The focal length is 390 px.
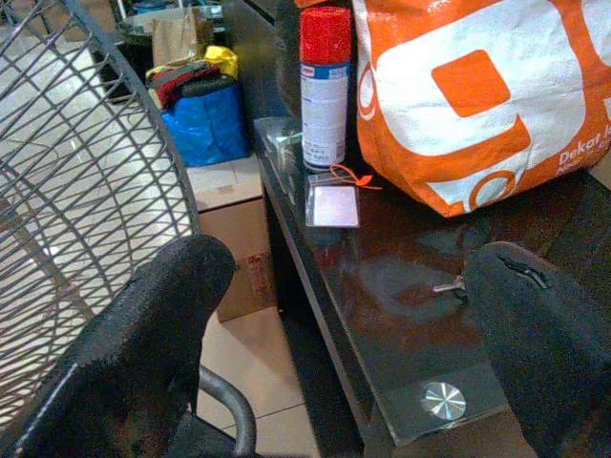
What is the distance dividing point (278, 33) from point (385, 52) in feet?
0.819

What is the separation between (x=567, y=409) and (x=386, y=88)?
0.373 m

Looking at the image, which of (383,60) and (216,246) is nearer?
(216,246)

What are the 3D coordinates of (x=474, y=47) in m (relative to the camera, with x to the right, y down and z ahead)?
(0.148, -0.165, 0.344)

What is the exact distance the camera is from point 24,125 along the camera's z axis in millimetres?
193

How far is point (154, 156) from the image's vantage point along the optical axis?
239 mm

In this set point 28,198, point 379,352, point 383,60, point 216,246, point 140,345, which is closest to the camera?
point 140,345

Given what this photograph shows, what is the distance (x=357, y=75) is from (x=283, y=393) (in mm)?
698

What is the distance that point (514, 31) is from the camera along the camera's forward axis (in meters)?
0.339

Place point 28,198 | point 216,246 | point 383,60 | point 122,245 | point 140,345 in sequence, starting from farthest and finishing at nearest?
point 383,60
point 122,245
point 28,198
point 216,246
point 140,345

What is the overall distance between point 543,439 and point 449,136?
0.357 metres

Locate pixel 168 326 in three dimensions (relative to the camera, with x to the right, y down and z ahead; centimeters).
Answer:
(-2.5, 1.7, 7.0)

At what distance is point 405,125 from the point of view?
1.299ft

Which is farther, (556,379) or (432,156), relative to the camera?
(432,156)

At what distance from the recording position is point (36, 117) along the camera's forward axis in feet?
0.641

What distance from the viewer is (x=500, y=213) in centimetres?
44.9

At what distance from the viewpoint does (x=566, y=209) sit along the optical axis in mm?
453

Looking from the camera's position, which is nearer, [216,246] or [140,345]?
[140,345]

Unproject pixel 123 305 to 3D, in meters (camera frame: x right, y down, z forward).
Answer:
(-0.031, 0.013, 0.066)

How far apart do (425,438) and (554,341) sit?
0.243 metres

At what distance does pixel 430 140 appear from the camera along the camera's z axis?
1.290 ft

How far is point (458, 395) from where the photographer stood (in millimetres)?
292

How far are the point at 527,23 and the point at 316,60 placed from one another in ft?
0.689
